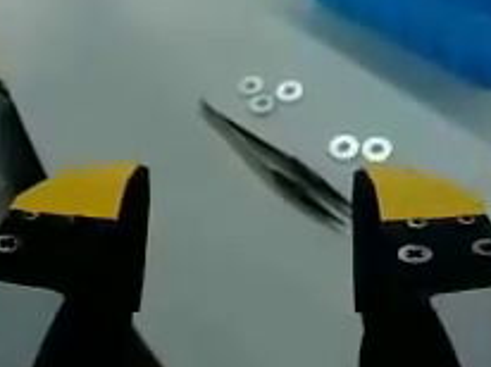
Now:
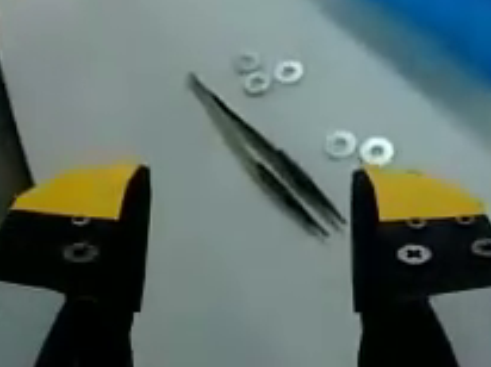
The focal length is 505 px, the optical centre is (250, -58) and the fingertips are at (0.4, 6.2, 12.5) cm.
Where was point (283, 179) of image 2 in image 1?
[301, 183]
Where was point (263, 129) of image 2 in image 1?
[274, 141]
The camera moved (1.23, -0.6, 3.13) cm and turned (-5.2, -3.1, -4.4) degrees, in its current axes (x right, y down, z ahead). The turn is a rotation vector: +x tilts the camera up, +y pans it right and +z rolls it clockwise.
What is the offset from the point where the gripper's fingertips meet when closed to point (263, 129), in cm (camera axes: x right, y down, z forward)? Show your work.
Same point in image 1: (274, 141)
Lens distortion: too large to triangulate
Estimated depth: about 23.9 cm
Right of the camera: about 0.6 cm
Down from the camera: about 9.3 cm
From the fingertips = (right, down, depth) - fingertips = (0.6, 9.3, 23.9) - (0.4, 6.2, 12.5) = (0.2, 3.1, 11.4) cm
Is that point where the fingertips would close? no
